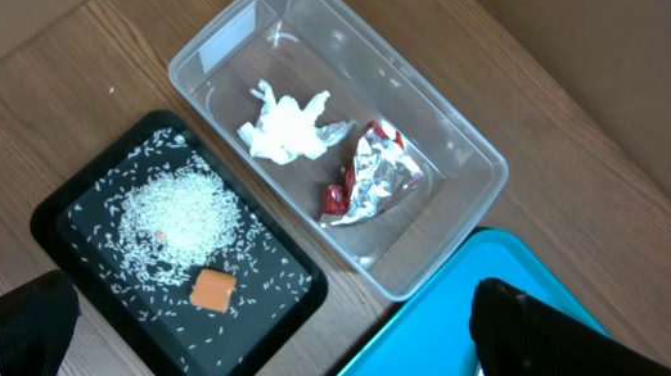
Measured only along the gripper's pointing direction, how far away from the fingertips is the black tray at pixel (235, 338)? 239 mm.
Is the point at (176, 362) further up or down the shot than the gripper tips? The point at (176, 362) is further down in the shot.
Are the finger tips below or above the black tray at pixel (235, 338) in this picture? In the picture, the finger tips are above the black tray at pixel (235, 338).
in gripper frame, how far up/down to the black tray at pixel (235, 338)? Go 309 mm down.
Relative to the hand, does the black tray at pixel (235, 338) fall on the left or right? That's left.
